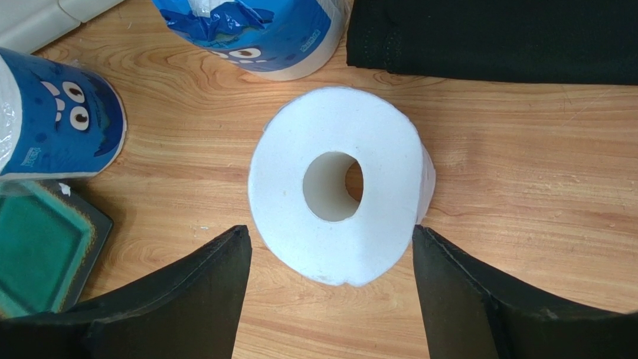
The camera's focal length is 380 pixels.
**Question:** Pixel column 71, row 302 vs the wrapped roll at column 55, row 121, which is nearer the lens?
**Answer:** the wrapped roll at column 55, row 121

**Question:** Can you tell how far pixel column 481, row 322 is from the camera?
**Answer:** around 0.073 m

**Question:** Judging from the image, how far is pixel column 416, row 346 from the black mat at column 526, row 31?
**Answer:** around 0.263 m

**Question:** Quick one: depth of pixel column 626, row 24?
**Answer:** around 0.254 m

